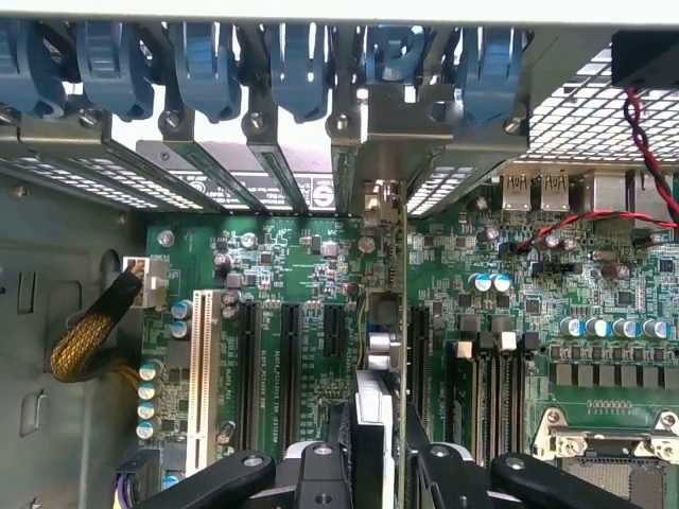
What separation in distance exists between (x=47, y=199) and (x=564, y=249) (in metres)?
0.22

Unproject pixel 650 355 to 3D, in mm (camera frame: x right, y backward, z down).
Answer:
(154, -204, 48)

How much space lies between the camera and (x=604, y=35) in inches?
3.40

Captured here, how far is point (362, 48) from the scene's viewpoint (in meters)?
0.09

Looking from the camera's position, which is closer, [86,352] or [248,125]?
[248,125]

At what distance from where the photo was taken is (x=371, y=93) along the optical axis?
97 mm

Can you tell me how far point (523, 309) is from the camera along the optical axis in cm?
20.6

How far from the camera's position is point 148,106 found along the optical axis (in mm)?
95

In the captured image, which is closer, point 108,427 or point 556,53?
point 556,53

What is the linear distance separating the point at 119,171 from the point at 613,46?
0.437 ft

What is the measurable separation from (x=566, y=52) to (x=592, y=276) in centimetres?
14.8

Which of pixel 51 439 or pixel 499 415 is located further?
pixel 499 415

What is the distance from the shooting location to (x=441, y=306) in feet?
0.68

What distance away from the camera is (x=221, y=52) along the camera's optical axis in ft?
0.28

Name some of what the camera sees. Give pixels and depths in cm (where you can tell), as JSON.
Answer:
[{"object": "motherboard", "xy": [552, 276], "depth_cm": 20.7}, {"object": "gpu", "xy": [395, 308]}]

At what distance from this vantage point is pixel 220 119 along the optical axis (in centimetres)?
9.6

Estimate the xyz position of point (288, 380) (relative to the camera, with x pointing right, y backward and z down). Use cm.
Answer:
(-2.5, -20.3, 5.9)
